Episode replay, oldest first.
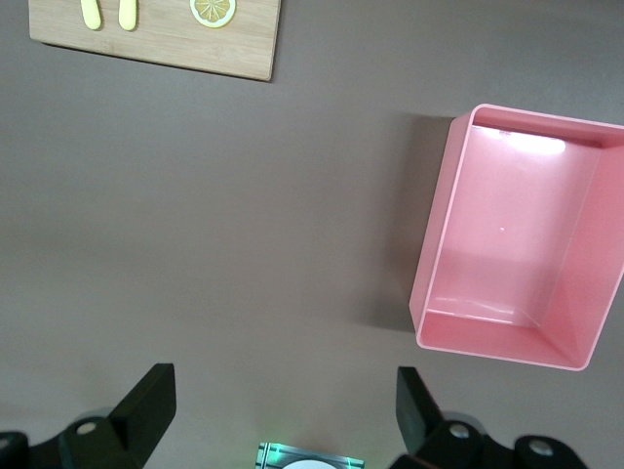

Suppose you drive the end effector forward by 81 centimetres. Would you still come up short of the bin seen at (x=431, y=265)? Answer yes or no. No.
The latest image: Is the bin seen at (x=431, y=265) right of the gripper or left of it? Right.
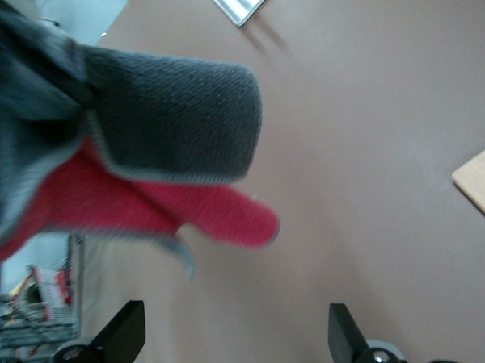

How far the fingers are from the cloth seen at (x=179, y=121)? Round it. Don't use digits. Ten centimetres.
